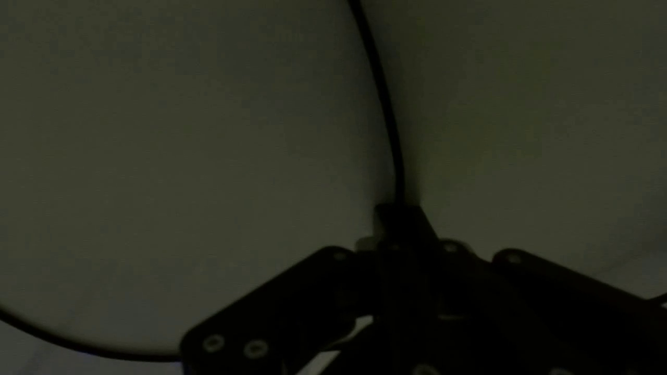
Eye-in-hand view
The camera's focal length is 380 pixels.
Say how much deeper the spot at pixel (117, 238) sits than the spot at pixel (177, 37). 0.040 m
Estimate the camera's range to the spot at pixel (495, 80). 0.147 m
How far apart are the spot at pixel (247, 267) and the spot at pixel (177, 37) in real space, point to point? 0.106 m
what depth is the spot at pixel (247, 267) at 0.187 m
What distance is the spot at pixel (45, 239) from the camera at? 0.179 m
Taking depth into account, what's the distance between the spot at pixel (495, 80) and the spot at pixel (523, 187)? 0.050 m
